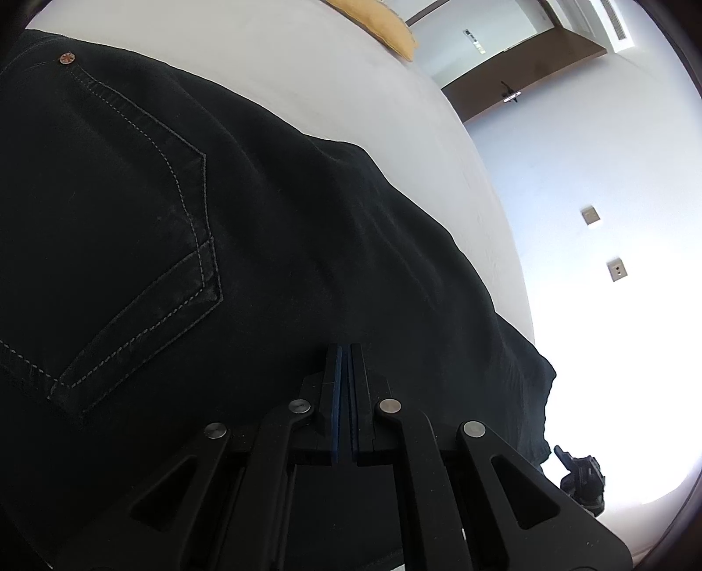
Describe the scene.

A black garment with a stitched pocket lies across a white surface, with a dark gripper reaching in from the bottom. Something yellow-orange sits at the far edge of the surface. Behind it are a white wall with two small plates and a brown panel with a metal handle.

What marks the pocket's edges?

Lines of pale, dashed-looking stitching run along the pocket's edges.

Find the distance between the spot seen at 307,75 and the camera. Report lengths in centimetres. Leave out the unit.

25.4

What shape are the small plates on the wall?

Square

